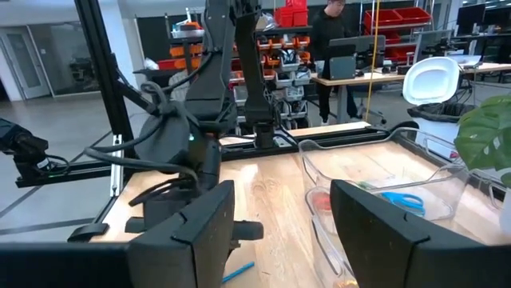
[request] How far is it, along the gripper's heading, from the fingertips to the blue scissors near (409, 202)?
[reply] roughly 28.9 cm
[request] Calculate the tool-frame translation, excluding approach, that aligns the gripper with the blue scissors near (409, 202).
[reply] right: 25.5 cm, then down: 19.6 cm
